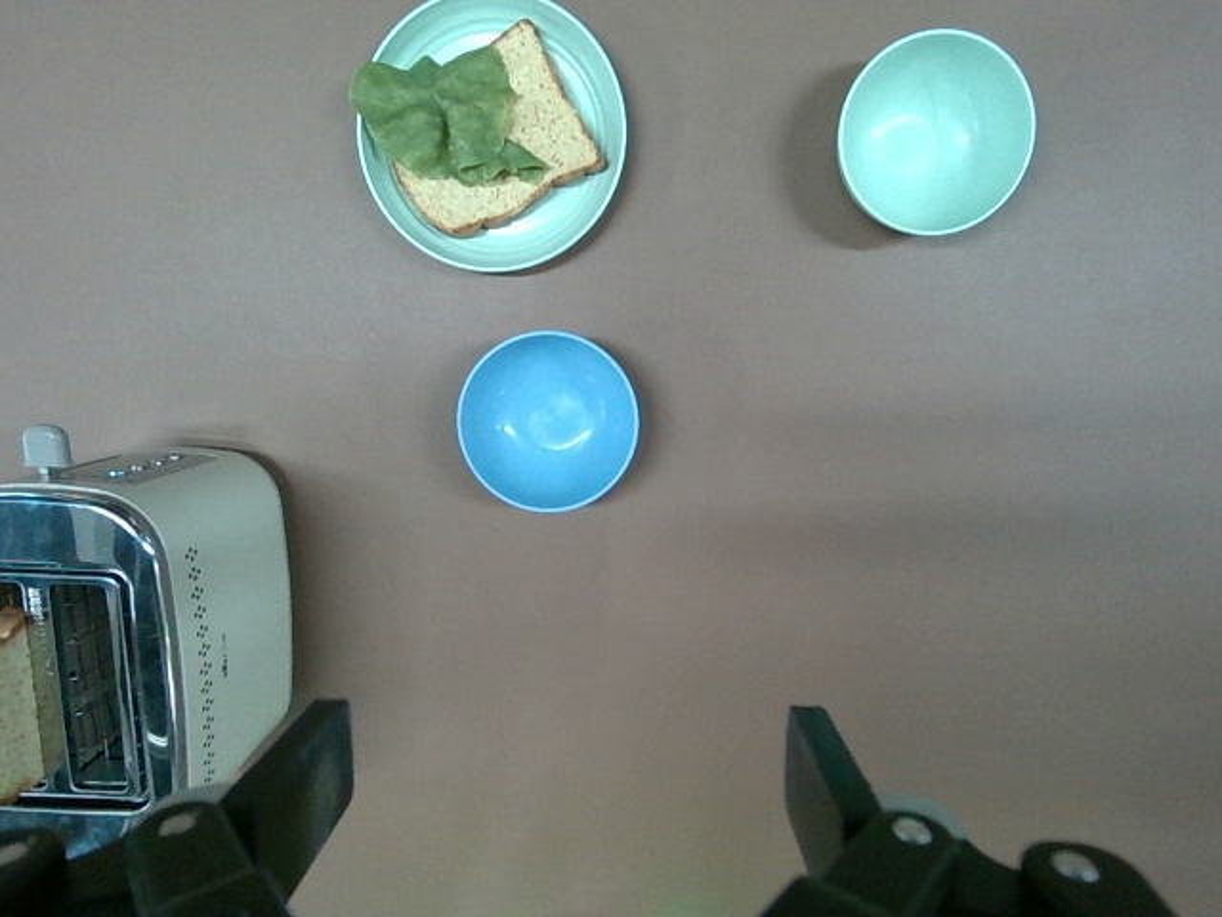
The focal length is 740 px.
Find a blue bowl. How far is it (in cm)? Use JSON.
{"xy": [548, 415], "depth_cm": 59.5}
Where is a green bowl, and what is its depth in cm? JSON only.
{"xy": [936, 142], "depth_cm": 54.9}
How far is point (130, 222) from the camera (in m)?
0.580
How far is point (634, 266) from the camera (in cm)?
58.1
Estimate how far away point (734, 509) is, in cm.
61.0
